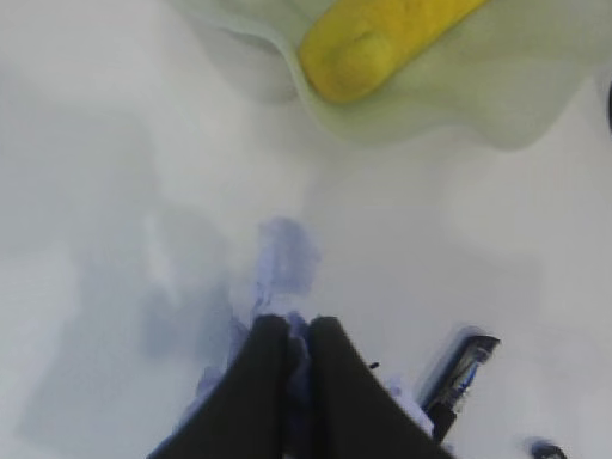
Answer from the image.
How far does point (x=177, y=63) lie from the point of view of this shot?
22.9 cm

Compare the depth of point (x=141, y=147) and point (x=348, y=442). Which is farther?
point (x=141, y=147)

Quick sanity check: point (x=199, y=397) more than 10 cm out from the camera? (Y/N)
Y

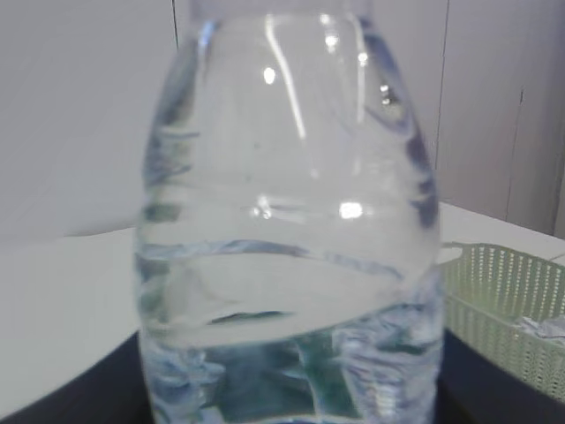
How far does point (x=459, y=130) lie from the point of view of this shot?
136.9 cm

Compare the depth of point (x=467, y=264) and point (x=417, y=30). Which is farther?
point (x=417, y=30)

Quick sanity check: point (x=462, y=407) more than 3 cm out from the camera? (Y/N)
Y

